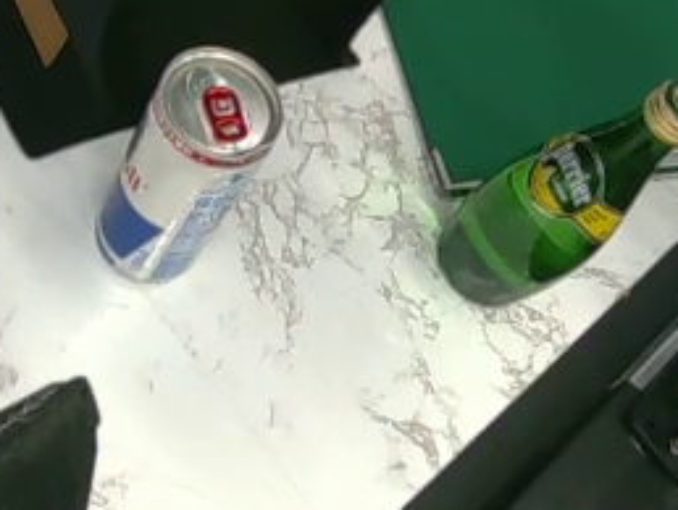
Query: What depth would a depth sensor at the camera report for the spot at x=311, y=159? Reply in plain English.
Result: Approximately 23.1 inches.
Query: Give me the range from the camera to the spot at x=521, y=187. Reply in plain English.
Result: Looks like 20.2 inches.
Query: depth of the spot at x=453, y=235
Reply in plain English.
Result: Looks like 22.6 inches.
